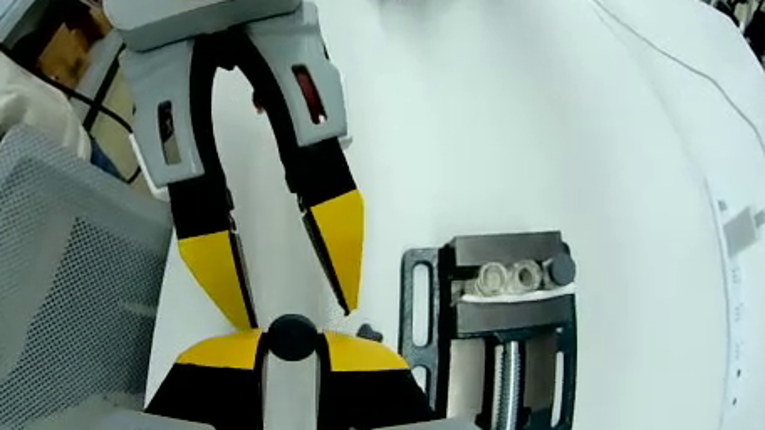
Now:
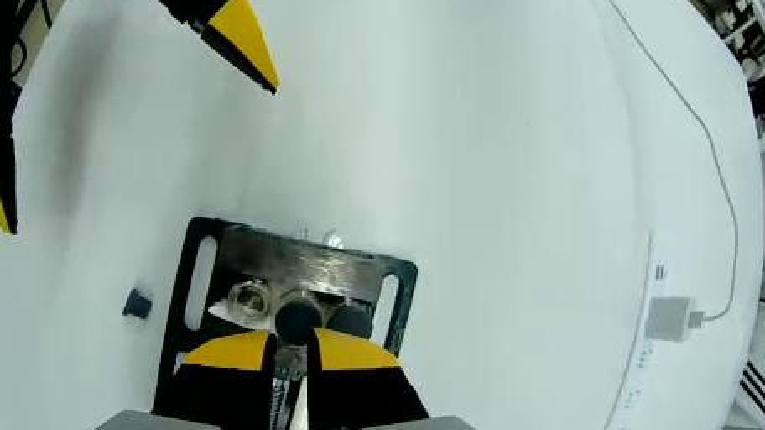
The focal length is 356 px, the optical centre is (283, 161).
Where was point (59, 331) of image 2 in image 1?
[278, 393]
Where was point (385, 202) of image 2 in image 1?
[530, 205]
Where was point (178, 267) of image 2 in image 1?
[400, 296]
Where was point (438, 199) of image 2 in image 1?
[561, 193]
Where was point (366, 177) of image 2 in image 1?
[513, 191]
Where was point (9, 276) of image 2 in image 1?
hidden
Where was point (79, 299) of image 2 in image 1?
hidden
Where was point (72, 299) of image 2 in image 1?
hidden
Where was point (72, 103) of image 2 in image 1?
[254, 185]
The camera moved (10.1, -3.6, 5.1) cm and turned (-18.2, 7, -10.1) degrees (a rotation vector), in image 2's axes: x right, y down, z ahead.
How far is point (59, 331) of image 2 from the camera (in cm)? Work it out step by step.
Match in image 1: (278, 393)
Lens distortion: too large to triangulate
Depth by eye ≈ 18.8 cm
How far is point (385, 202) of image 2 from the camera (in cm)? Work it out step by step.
Match in image 1: (530, 205)
Lens distortion: too large to triangulate
Depth by eye ≈ 20.3 cm
